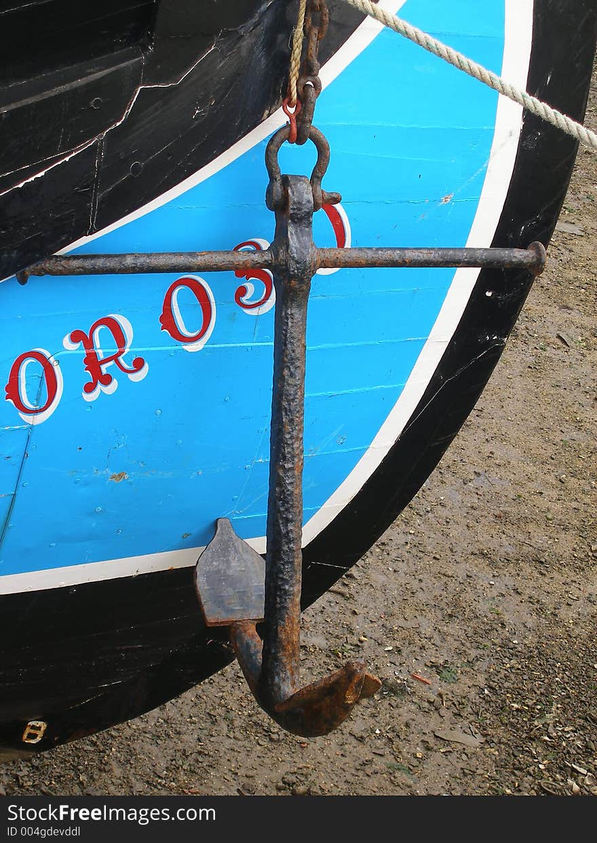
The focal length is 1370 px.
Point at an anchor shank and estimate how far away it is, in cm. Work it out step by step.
Position in the image: (288, 441)
Edge pixels: (276, 702), (297, 180)
Apparent size = √((297 - 276)² + (702 - 180)²) = 522 px
Actual size ≈ 104.8 cm
Depth = focal length × actual size / apparent size = 1370 × 104.8 / 522 = 275.0 cm
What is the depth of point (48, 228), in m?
2.549
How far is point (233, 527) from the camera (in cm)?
351.3
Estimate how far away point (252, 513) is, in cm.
352.2
